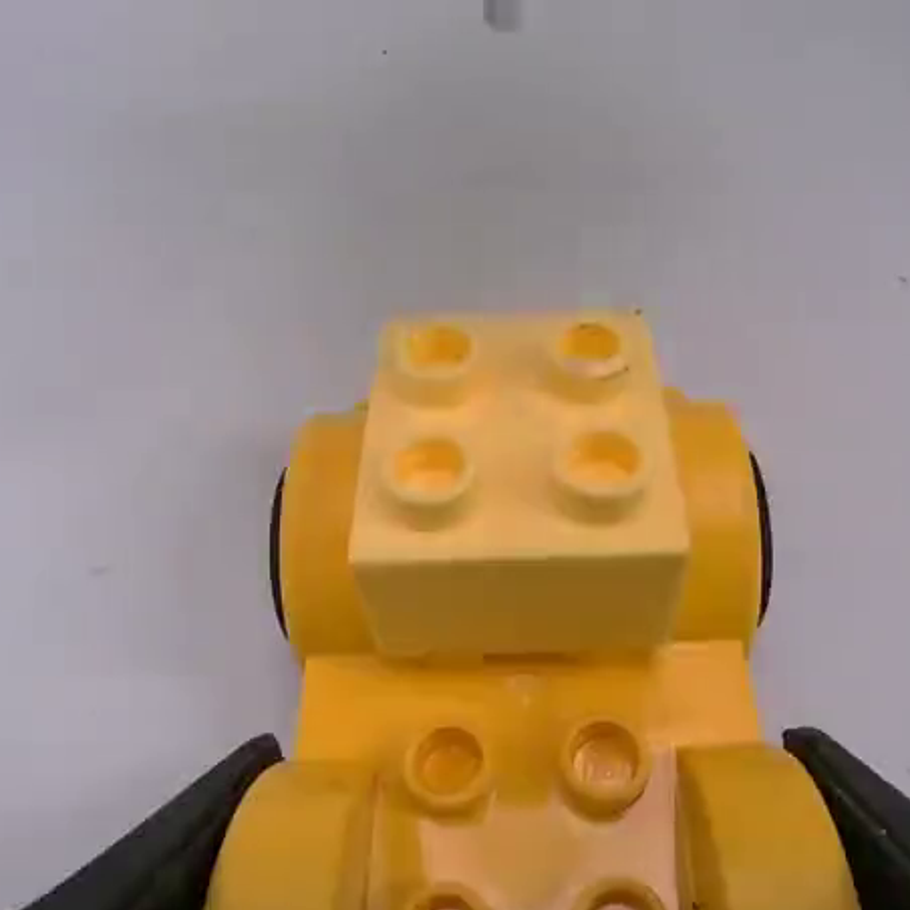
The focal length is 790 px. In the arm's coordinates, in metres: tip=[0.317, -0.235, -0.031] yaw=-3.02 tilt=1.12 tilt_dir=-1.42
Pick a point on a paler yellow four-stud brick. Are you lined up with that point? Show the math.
Paler yellow four-stud brick: at (520, 484)
Going straight down, the gripper lands at: (536, 776)
Error right in the picture ≈ 0.001 m
Error up in the picture ≈ 0.017 m
Picture right, in the arm's axes = (cos(yaw), sin(yaw)) = (cos(-3.02), sin(-3.02)) = (-0.993, -0.121)
Picture up, in the arm's axes = (-sin(yaw), cos(yaw)) = (0.121, -0.993)
Move = error right × picture right + error up × picture up = 0.001 × (-0.993, -0.121) + 0.017 × (0.121, -0.993) = (0.001, -0.017) m
New position = tip + move = (0.317, -0.235) + (0.001, -0.017) = (0.318, -0.252) m
Distance to move = √(0.001² + (-0.017)²) = 0.017 m
Lined up (within 0.02 m)? 0.017 < 0.02, so yes
